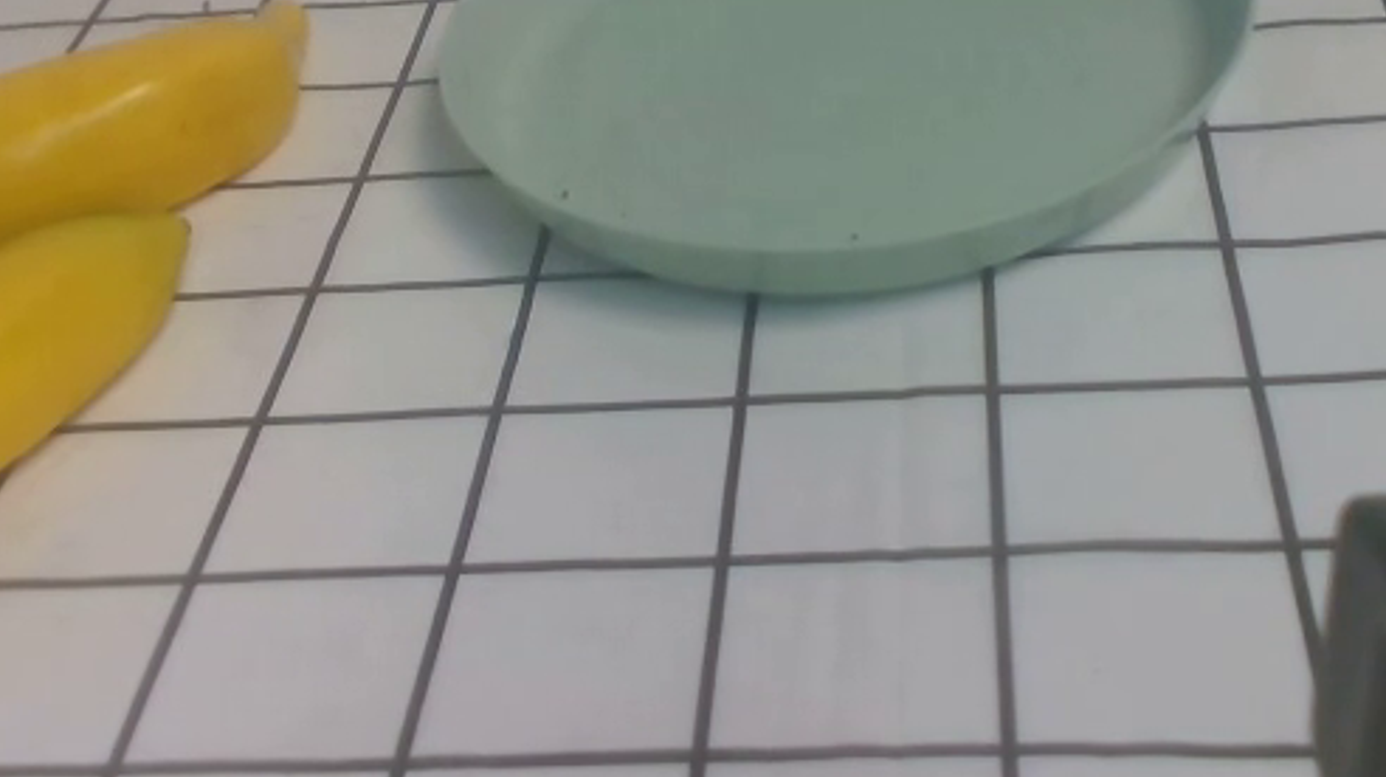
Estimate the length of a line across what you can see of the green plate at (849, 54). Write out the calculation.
Actual size: about 18.9 cm
Edge pixels: (442, 89), (1250, 22)
Size in the image = sqrt((1250 - 442)^2 + (89 - 22)^2) = 811 px
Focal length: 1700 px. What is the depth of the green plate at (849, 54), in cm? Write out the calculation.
Distance from the camera = focal length * actual size / size in the image = 1700 * 18.9 / 811 = 39.6 cm
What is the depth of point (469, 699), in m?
0.288
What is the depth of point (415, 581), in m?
0.310
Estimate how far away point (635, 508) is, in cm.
31.7
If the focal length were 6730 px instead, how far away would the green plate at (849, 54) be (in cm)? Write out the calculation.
Distance from the camera = focal length * actual size / size in the image = 6730 * 18.9 / 811 = 156.8 cm
